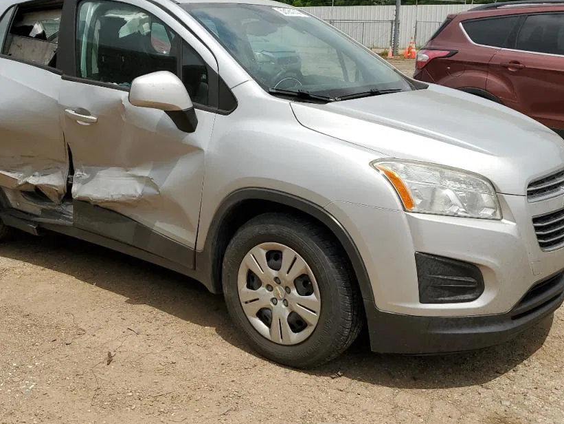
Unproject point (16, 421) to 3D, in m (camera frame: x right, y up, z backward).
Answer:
(-1.13, -0.89, -3.13)

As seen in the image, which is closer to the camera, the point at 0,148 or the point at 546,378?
the point at 546,378

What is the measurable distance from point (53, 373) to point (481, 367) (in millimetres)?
2092

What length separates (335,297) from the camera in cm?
329

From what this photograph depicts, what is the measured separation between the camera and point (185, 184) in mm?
3804

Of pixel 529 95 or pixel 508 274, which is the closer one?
pixel 508 274

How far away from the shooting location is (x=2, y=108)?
15.2ft

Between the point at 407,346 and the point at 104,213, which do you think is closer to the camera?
the point at 407,346

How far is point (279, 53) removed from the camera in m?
4.01

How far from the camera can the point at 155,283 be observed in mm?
4707

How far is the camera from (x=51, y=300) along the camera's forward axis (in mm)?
4451

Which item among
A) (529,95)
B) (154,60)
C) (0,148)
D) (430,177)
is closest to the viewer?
(430,177)

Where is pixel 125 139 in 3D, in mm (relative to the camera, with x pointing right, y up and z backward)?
(-857, 397, -4034)

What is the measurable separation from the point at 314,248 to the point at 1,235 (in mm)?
2933

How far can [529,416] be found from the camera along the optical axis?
10.7 ft

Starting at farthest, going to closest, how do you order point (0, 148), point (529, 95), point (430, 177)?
1. point (529, 95)
2. point (0, 148)
3. point (430, 177)

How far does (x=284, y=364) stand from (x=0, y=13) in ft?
10.2

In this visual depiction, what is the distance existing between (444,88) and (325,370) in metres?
2.13

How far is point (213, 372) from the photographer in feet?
11.7

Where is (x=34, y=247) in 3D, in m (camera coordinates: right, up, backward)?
(-1.83, -0.26, -5.42)

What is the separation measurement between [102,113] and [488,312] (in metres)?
2.31

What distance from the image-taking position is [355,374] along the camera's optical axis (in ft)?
11.8

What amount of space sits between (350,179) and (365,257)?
342 millimetres
